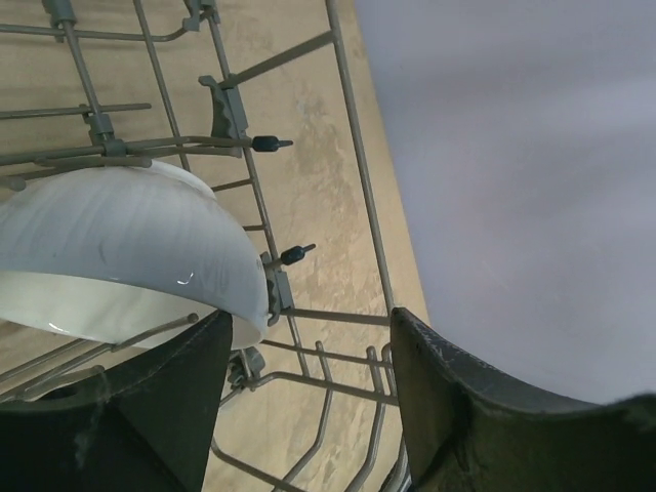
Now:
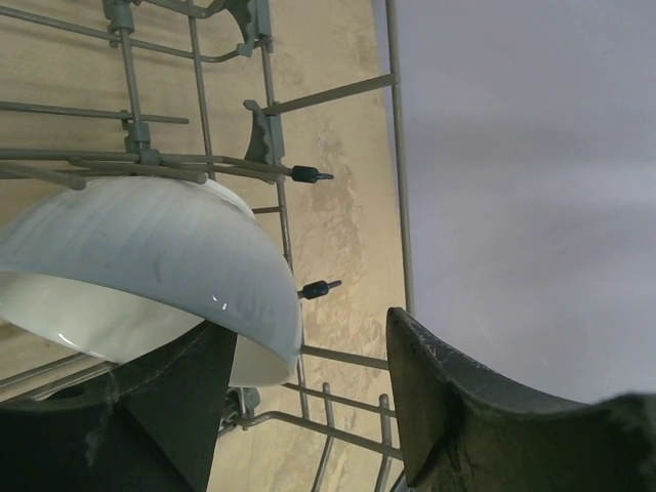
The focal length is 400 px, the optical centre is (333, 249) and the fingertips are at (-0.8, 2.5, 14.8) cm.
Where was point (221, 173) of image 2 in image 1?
[189, 154]
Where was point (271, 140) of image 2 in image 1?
[231, 114]
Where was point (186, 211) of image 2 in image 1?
[127, 196]
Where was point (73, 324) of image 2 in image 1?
[66, 313]
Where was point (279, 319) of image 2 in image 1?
[236, 286]
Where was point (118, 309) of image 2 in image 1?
[107, 293]
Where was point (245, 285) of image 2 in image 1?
[194, 259]
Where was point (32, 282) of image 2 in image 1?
[7, 278]
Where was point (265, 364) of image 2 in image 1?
[243, 329]
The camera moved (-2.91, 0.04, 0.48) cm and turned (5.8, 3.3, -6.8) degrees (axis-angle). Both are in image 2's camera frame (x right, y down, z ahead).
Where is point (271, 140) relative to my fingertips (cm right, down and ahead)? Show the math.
In image 1: (231, 114)
Lens distortion: small
Without the rotation = (231, 114) rotated by (-5.8, -3.3, 6.8) degrees = (224, 144)
Parallax in x = 224 - 271 = -47 px
Pixels from centre = 224 - 333 = -109 px
Depth = (focal length * move right - pixels from centre * move ahead) / parallax = (400 * (-2.91) - (-109) * 0.48) / (-47) = (-1164 - (-52.32)) / (-47) = -1111.68 / (-47) = 23.7 cm
Right of the camera = (x - centre x) * depth / focal length = (271 - 333) * 23.7 / 400 = -3.7 cm
Down from the camera = (y - centre y) * depth / focal length = (140 - 249) * 23.7 / 400 = -6.5 cm
Offset = (right, down, depth) - fingertips = (-3.7, -6.5, 23.7) - (-0.8, 2.5, 14.8) = (-2.9, -9.0, 8.9) cm
Between the fingers? no
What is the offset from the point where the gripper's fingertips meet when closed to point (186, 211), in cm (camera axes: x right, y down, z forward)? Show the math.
In image 1: (127, 196)
Lens distortion: small
Without the rotation = (127, 196) rotated by (-5.8, -3.3, 6.8) degrees = (105, 210)
Parallax in x = 105 - 186 = -81 px
Pixels from centre = 105 - 333 = -228 px
Depth = (focal length * move right - pixels from centre * move ahead) / parallax = (400 * (-2.91) - (-228) * 0.48) / (-81) = (-1164 - (-109.44)) / (-81) = -1054.56 / (-81) = 13.0 cm
Right of the camera = (x - centre x) * depth / focal length = (186 - 333) * 13.0 / 400 = -4.8 cm
Down from the camera = (y - centre y) * depth / focal length = (211 - 249) * 13.0 / 400 = -1.2 cm
Offset = (right, down, depth) - fingertips = (-4.8, -1.2, 13.0) - (-0.8, 2.5, 14.8) = (-4.0, -3.7, -1.8) cm
Between the fingers? no
